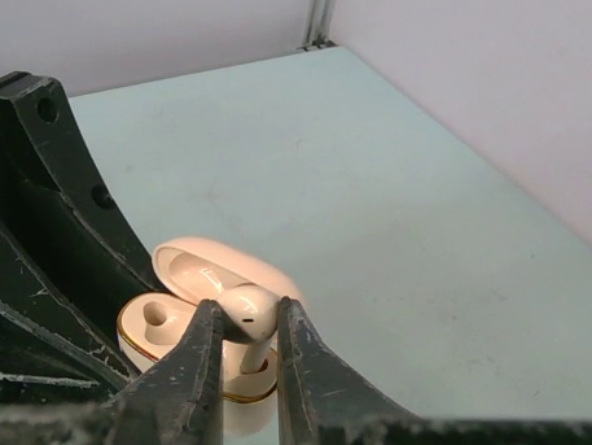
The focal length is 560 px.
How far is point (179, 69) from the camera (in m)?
0.932
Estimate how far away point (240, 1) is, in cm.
90.1
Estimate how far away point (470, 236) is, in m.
0.671
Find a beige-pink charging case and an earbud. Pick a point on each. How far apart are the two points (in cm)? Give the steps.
Beige-pink charging case: pixel (202, 267), depth ≈ 16.6 cm
Earbud: pixel (248, 302), depth ≈ 14.7 cm
Difference in the image plane ≈ 1.6 cm
Depth difference = 16.6 - 14.7 = 1.9 cm
Total distance = sqrt(difference in the image plane^2 + depth difference^2) = sqrt(1.6^2 + 1.9^2) = 2.5 cm
